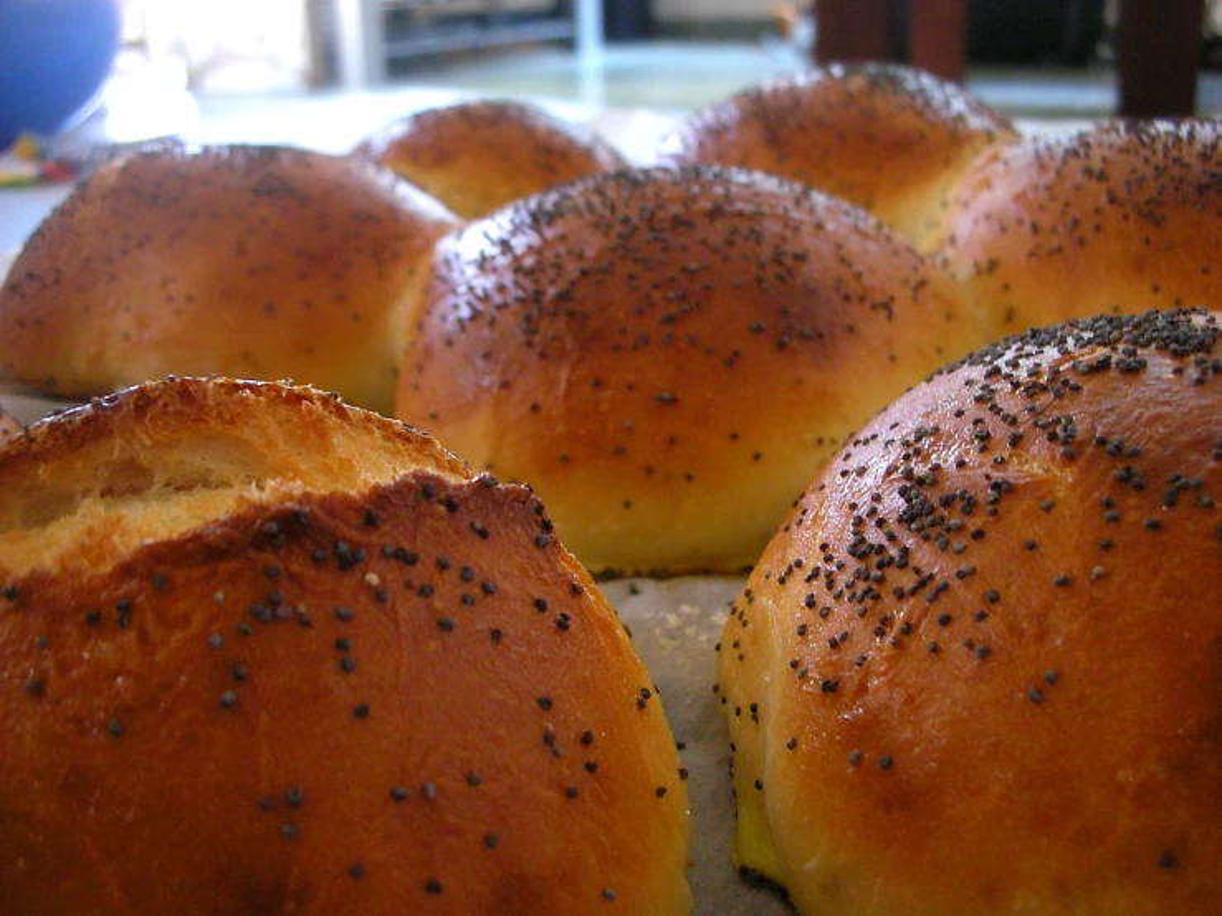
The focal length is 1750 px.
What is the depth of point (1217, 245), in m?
0.280
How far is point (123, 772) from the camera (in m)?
0.174
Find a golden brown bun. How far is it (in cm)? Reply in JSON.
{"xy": [670, 356], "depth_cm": 25.7}
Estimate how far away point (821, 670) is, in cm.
20.1
